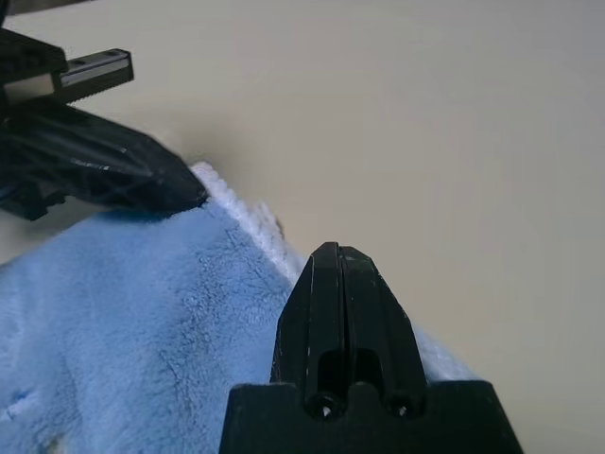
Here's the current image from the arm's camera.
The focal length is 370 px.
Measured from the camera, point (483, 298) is 160 millimetres away.
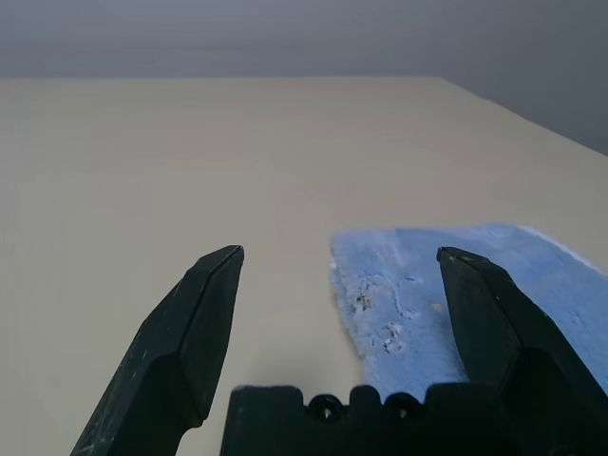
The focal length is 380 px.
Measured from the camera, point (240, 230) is 286 millimetres away.
